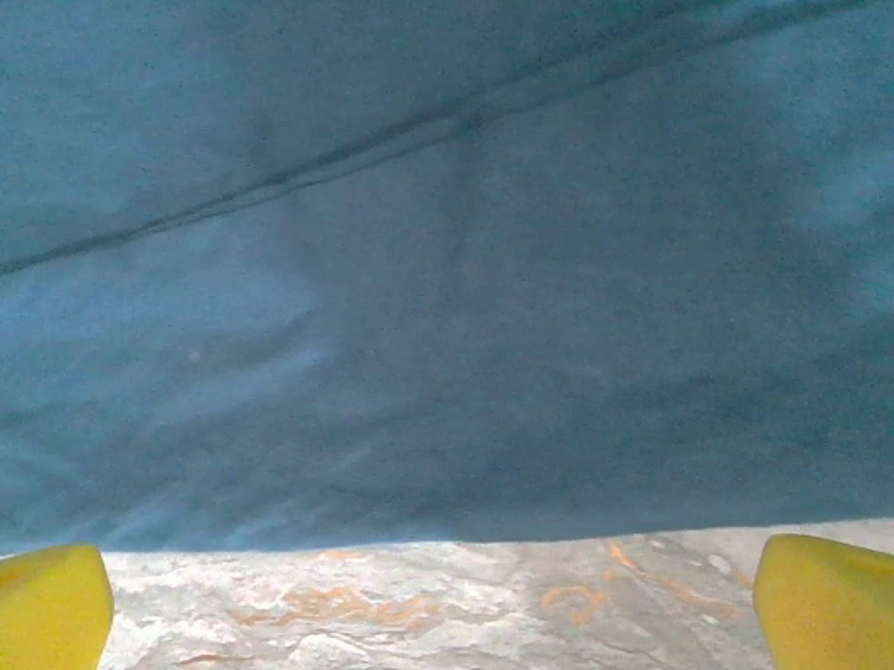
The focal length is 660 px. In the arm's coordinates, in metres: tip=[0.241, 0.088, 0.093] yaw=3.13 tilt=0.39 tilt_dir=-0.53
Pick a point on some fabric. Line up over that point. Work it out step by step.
Fabric: at (307, 234)
Where the gripper would land: (537, 385)
Error right in the image ≈ -0.062 m
Error up in the image ≈ 0.037 m
Image right, in the arm's axes = (cos(yaw), sin(yaw)) = (cos(3.13), sin(3.13)) = (-1.000, 0.012)
Image up, in the arm's axes = (-sin(yaw), cos(yaw)) = (-0.012, -1.000)
Move = error right * image right + error up * image up = -0.062 * (-1.000, 0.012) + 0.037 * (-0.012, -1.000) = (0.062, -0.038) m
Target = tip + move = (0.241, 0.088) + (0.062, -0.038) = (0.303, 0.050) m
Distance to move = sqrt(0.062^2 + (-0.038)^2) = 0.073 m
Lined up before the move (within 0.02 m)? 0.073 >= 0.02, so no
